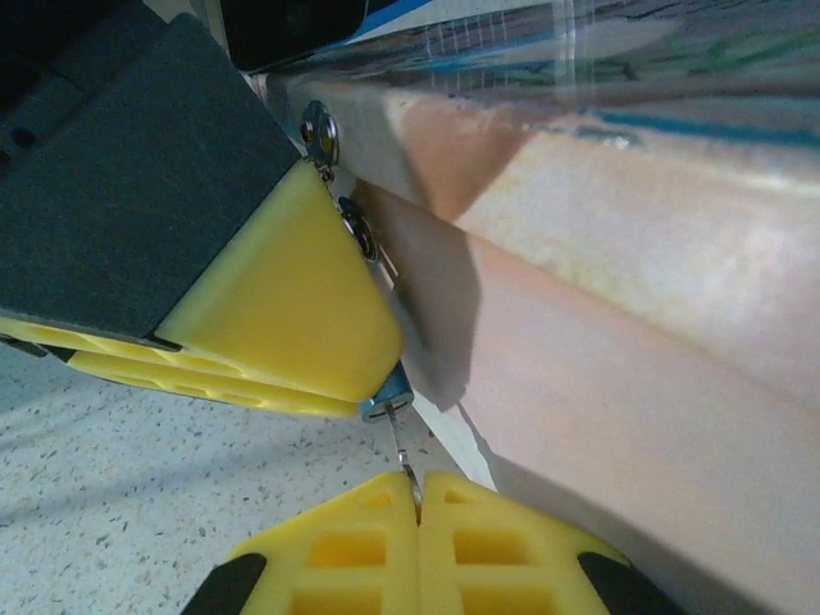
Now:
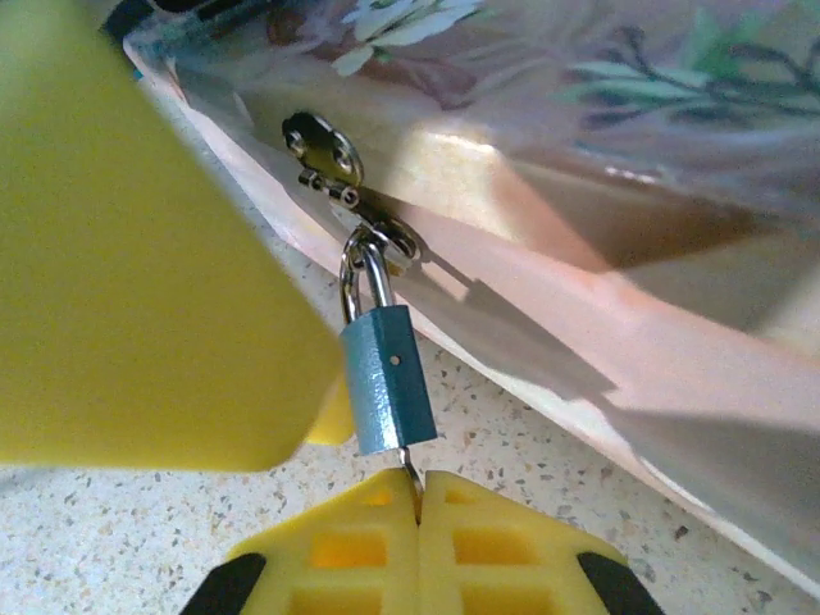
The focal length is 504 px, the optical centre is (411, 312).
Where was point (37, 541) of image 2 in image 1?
[64, 581]
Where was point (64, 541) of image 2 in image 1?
[95, 585]
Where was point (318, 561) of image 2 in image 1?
on the gripper
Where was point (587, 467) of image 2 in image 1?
hidden
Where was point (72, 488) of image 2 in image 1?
[105, 530]
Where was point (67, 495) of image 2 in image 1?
[99, 536]
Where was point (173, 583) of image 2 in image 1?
out of view
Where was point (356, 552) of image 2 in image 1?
moved
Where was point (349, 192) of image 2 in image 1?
moved
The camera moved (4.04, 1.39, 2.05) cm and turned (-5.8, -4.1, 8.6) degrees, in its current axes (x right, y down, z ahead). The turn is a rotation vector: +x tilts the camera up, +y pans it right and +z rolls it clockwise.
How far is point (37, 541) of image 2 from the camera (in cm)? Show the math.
Same point in image 1: (64, 581)
Lens distortion: small
With the camera's turn undone = (64, 581) rotated by (5.8, 4.1, -8.6) degrees = (166, 550)
Parallax in x = 166 - 37 = 129 px
Pixels from centre = 166 - 411 = -245 px
Depth = (focal length * move right - pixels from centre * move ahead) / parallax = (504 * 4.04 - (-245) * 2.05) / 129 = (2036.16 - (-502.25)) / 129 = 2538.41 / 129 = 19.7 cm
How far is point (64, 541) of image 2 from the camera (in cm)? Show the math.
Same point in image 1: (95, 585)
Lens distortion: small
With the camera's turn undone = (95, 585) rotated by (5.8, 4.1, -8.6) degrees = (193, 551)
Parallax in x = 193 - 64 = 129 px
Pixels from centre = 193 - 411 = -218 px
Depth = (focal length * move right - pixels from centre * move ahead) / parallax = (504 * 4.04 - (-218) * 2.05) / 129 = (2036.16 - (-446.9)) / 129 = 2483.06 / 129 = 19.2 cm
